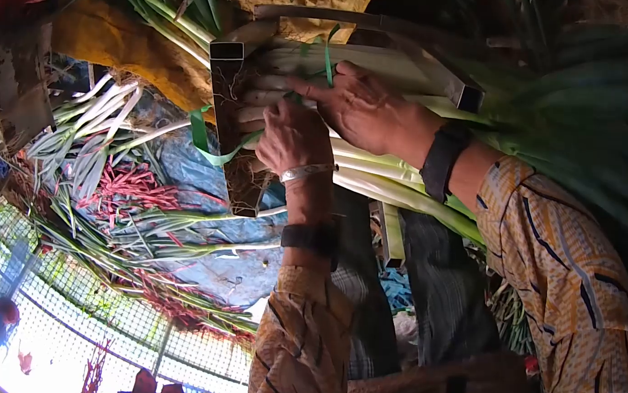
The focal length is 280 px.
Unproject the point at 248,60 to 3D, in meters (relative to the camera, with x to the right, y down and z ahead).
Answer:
(-0.079, -0.164, 0.304)

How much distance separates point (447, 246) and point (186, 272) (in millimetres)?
1215

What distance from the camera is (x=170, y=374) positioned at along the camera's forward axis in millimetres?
1324

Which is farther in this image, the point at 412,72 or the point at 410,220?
the point at 410,220

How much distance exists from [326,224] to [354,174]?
0.465 feet

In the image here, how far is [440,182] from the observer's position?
0.676 feet

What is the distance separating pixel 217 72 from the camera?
285mm

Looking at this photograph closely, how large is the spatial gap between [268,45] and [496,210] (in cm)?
33.6

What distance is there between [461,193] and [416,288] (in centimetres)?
36.7

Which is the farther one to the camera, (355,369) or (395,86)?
(355,369)

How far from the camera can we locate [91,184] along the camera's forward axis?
823 millimetres

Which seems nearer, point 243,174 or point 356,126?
point 356,126

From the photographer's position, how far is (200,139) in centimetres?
35.2

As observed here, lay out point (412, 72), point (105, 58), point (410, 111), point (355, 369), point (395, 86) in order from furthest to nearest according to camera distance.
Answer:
point (105, 58) → point (355, 369) → point (412, 72) → point (395, 86) → point (410, 111)

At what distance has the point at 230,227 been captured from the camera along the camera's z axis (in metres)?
0.99

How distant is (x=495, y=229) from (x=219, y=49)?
30.8 cm

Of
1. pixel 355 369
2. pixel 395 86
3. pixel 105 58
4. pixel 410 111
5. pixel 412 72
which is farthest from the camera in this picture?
pixel 105 58

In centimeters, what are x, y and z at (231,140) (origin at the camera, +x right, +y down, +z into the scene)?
(-11.0, -7.5, 35.7)

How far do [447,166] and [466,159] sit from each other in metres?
0.02

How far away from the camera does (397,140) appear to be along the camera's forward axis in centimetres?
24.0

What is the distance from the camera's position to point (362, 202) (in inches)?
26.74

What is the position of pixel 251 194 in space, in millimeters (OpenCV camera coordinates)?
(-97, -3, 429)

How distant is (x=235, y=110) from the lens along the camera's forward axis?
0.34 metres
